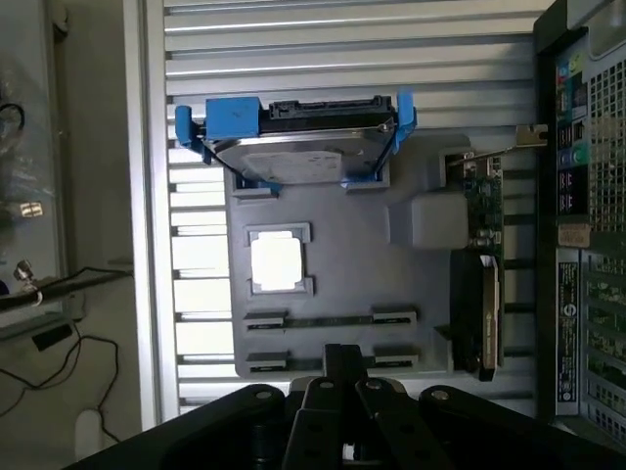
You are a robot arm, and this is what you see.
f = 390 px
line length the grey holder seen at (342, 255) to pixel (57, 292): 37 centimetres
the upright expansion card seen at (484, 205) to the square silver processor chip seen at (277, 264) dist: 17 centimetres
range delta pixel (57, 292) minus the grey holder seen at (342, 255): 13 centimetres
distance camera to the upright expansion card seen at (484, 205): 28 centimetres
